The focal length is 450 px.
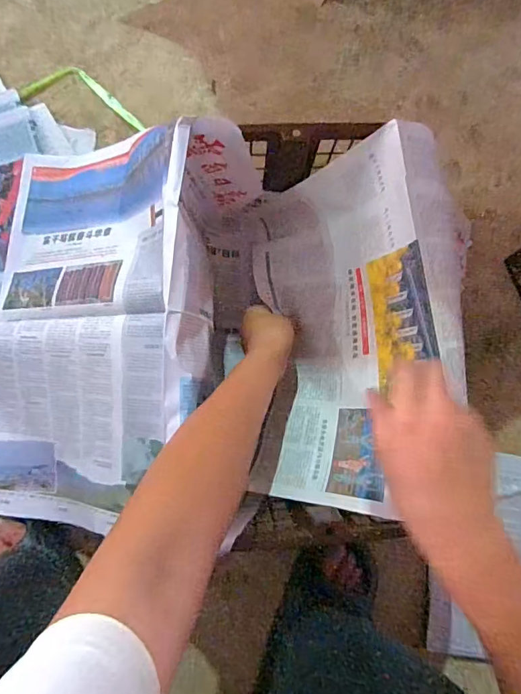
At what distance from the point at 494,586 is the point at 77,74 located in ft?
2.806

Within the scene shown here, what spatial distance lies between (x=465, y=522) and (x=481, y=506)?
0.018m

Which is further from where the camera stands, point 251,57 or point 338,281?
point 251,57

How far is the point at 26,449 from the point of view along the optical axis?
0.629m

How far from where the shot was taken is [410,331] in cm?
51.5

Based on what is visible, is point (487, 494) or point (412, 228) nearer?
point (487, 494)

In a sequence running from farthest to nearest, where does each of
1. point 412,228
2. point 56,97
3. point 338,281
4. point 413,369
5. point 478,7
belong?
point 478,7 > point 56,97 > point 338,281 > point 412,228 > point 413,369

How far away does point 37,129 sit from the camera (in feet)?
2.246

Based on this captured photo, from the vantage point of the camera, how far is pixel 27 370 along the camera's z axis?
61.1 centimetres

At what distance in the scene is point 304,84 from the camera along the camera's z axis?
732mm

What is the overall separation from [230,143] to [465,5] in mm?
601

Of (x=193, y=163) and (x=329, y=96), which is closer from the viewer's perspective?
(x=193, y=163)

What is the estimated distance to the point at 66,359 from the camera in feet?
1.912

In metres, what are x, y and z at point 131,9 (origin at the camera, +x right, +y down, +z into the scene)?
(-0.222, -0.583, 0.725)

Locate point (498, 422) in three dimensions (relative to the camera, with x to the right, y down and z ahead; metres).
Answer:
(0.372, 0.114, 0.714)

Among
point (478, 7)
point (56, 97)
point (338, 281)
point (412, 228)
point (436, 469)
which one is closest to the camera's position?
point (436, 469)

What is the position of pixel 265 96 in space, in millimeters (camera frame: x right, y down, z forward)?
(9, -426, 727)

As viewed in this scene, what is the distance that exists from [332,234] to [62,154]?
0.449m

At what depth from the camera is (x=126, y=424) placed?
21.89 inches

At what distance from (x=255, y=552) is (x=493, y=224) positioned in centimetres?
64.7

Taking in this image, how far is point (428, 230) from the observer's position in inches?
19.29

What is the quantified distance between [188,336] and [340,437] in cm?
22.6

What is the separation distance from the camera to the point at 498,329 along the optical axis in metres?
0.715
